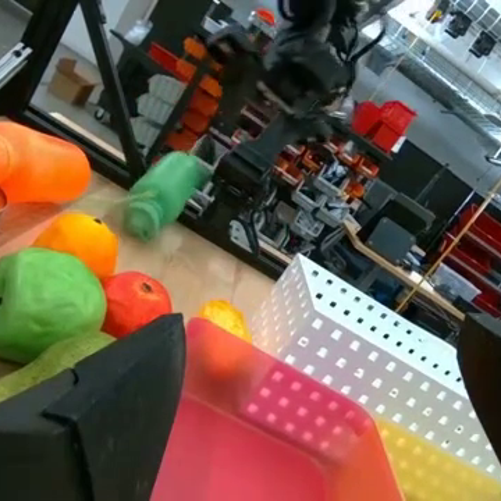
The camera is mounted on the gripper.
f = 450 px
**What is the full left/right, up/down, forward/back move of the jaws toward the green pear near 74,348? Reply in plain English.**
The hand-frame displacement from the fingertips to the green pear near 74,348 is 128 mm left, 89 mm down and 129 mm forward.

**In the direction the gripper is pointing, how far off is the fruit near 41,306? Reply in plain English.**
Moving straight along its axis, the tool tip reaches the level of the fruit near 41,306 after 160 mm.

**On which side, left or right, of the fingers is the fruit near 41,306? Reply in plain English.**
With respect to the fingers, the fruit near 41,306 is located on the left.

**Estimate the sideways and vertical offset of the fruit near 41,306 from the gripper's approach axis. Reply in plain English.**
Aligning the claw with the fruit near 41,306 in the tool frame takes 161 mm left and 77 mm down.

